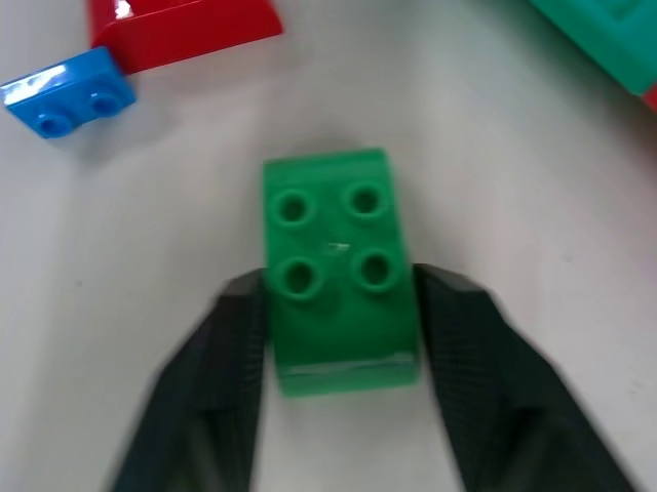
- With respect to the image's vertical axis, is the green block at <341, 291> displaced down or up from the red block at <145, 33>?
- down
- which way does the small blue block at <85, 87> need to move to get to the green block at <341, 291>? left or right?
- right
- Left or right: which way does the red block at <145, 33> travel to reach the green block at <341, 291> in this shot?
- right
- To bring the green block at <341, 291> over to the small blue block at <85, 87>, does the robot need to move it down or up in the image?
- up
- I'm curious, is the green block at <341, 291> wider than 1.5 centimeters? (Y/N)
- Y
